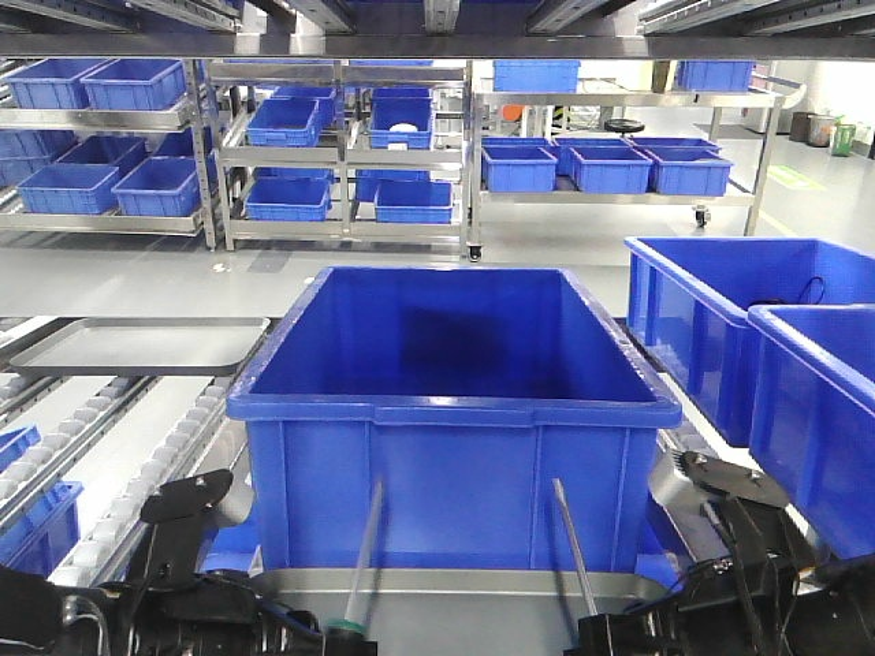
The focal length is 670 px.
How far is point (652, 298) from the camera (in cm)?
107.2
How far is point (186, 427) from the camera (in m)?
0.874
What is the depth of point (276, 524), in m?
0.563
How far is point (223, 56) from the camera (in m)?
1.008
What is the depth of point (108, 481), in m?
2.019
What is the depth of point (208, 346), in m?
1.134
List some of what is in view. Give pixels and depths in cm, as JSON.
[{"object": "blue bin", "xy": [693, 321], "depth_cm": 90.4}]
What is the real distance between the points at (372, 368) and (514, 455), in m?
0.482
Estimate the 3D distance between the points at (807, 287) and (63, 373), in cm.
122.4
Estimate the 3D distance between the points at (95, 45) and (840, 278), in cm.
122.3
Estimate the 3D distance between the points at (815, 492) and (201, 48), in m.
0.988
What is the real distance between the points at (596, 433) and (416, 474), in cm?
14.8
